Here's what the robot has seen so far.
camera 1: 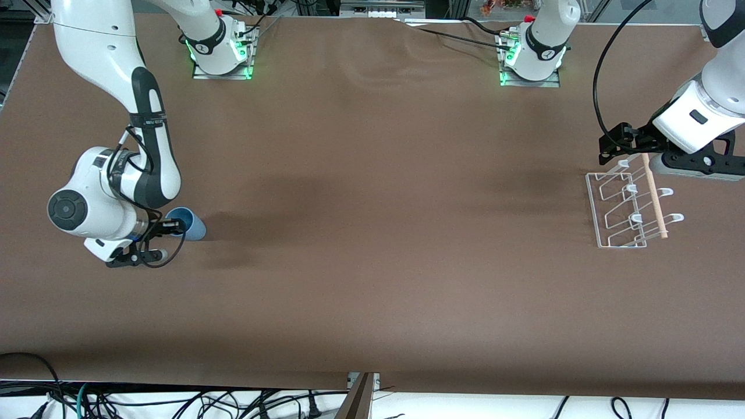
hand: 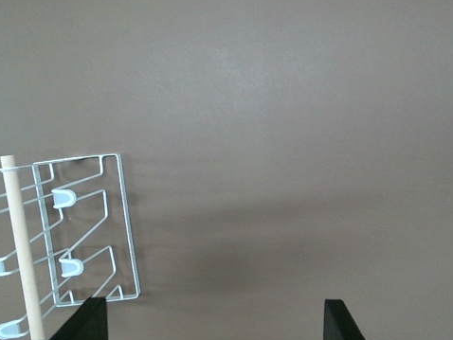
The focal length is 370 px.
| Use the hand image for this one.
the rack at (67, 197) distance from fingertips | 0.294 meters |
